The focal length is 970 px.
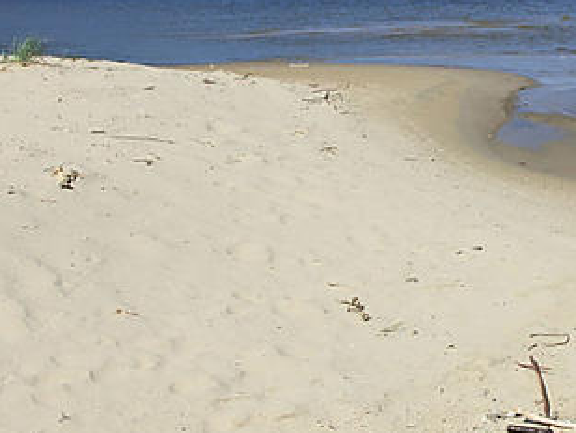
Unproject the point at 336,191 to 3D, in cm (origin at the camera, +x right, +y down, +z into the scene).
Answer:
(40, -20, 776)

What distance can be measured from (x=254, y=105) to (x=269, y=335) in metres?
7.66

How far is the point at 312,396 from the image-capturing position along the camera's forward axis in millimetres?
4317

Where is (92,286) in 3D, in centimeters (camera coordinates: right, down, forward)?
(-98, 35, 531)

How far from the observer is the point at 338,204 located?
24.1ft

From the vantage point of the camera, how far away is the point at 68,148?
8237mm

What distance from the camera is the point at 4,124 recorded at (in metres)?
9.24

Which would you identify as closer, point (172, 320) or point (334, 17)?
point (172, 320)

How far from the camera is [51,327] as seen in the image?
4.81 m

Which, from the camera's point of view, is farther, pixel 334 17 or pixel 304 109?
pixel 334 17

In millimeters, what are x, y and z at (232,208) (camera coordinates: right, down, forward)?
(-367, -65, 6986)

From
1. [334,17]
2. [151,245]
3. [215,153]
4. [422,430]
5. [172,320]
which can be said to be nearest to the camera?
[422,430]

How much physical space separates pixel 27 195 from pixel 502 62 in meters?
16.2

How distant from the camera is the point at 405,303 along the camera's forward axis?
545 cm

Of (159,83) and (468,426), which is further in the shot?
(159,83)

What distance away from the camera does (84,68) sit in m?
14.9

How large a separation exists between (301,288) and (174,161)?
9.60ft

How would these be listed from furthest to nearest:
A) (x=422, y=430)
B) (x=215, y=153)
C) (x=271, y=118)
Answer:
(x=271, y=118), (x=215, y=153), (x=422, y=430)

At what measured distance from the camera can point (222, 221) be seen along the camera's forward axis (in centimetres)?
666

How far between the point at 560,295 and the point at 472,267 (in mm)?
677

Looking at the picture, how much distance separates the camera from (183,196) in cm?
711

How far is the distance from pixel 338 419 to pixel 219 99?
8.55m

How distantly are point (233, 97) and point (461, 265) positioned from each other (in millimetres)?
7139
